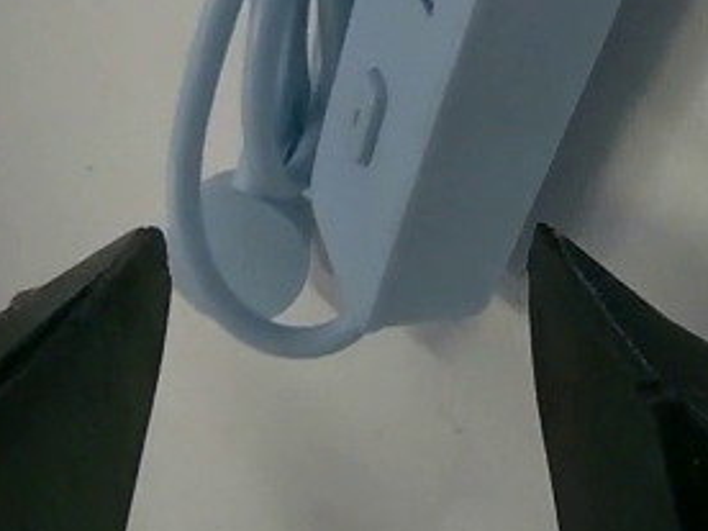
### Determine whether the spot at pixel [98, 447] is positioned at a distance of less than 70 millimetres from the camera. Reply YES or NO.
NO.

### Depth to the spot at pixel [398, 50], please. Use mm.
From where the picture was taken, the spot at pixel [398, 50] is about 170 millimetres away.

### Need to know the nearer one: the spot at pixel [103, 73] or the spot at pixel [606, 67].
Between the spot at pixel [103, 73] and the spot at pixel [606, 67], the one closer to the camera is the spot at pixel [606, 67].

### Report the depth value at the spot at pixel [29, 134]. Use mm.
The spot at pixel [29, 134] sits 482 millimetres from the camera.

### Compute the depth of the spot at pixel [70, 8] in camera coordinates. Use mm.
By my estimate, the spot at pixel [70, 8] is 393 millimetres from the camera.

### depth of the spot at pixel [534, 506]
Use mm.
Relative to the camera, the spot at pixel [534, 506] sits at a depth of 222 millimetres.

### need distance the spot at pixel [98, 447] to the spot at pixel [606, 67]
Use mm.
The segment joining the spot at pixel [98, 447] and the spot at pixel [606, 67] has a length of 105 millimetres.

